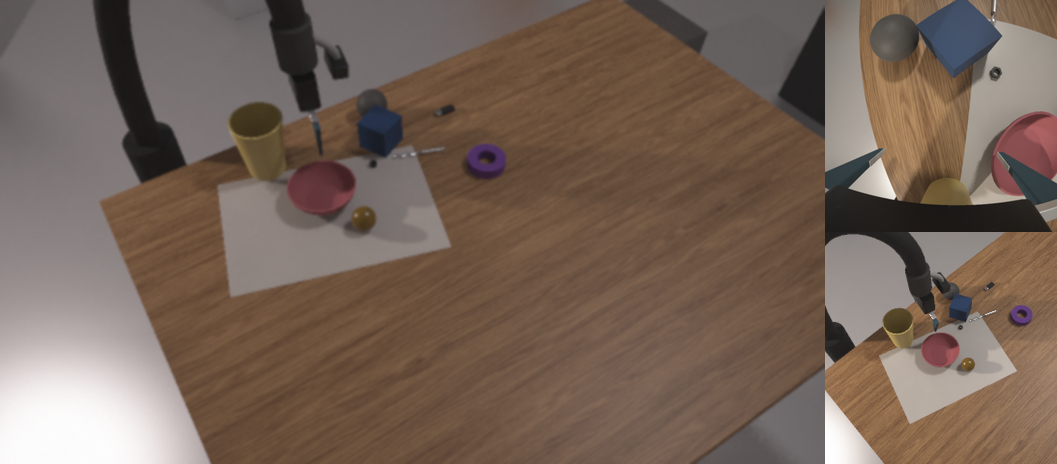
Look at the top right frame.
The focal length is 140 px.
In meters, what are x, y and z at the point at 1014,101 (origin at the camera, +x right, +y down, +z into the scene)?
(0.094, -0.019, 0.164)

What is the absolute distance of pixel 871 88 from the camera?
177 millimetres

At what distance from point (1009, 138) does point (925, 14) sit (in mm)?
201

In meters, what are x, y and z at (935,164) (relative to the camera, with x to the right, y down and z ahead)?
(-0.008, 0.065, 0.183)

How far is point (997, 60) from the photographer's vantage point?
0.159 metres

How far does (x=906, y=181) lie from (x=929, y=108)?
11.3 centimetres

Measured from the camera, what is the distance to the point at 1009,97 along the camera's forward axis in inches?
6.46

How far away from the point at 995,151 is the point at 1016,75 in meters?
0.102

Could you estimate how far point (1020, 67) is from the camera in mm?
158

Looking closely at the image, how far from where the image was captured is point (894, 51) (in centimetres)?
12.5

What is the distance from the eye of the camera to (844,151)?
1.014 m

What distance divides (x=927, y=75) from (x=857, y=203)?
15.5 centimetres

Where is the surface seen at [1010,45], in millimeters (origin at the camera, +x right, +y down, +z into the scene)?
(91, -94, 155)

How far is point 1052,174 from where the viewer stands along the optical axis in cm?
14.0

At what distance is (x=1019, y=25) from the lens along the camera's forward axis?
0.489 ft

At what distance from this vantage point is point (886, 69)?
172mm

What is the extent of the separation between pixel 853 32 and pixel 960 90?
1.224 meters
